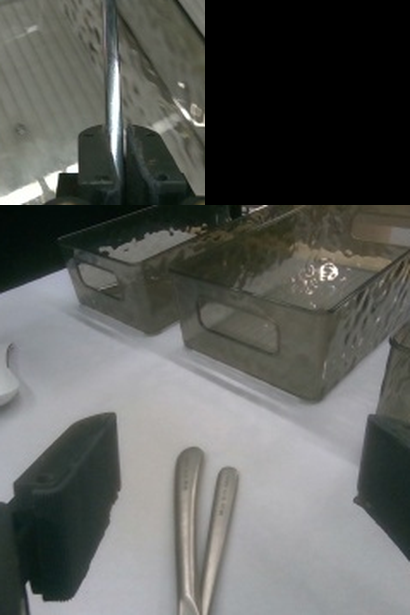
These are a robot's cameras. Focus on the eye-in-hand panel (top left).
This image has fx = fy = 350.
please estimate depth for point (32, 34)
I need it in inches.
Approx. 11.3 inches.
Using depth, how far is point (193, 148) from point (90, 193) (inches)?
Approx. 7.6 inches.
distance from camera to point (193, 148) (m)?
Approx. 0.255 meters.
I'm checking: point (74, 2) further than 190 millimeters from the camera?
Yes.
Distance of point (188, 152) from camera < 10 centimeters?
No.
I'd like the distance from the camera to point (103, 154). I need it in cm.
Approx. 8.7 centimeters.
